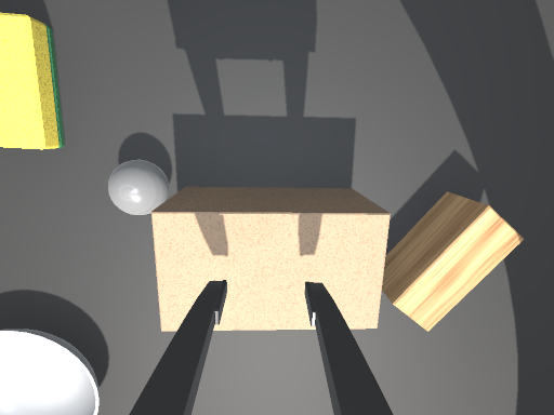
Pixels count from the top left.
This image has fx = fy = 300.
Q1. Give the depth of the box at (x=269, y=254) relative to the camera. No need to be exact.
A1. 19 cm.

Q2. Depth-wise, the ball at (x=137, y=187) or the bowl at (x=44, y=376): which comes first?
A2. The ball.

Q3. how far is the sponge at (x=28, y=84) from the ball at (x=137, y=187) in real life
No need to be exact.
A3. 10 cm.

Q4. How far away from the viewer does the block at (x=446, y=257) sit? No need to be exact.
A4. 23 cm.

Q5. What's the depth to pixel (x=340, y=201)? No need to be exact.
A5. 21 cm.

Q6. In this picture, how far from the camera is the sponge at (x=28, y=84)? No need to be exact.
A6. 21 cm.

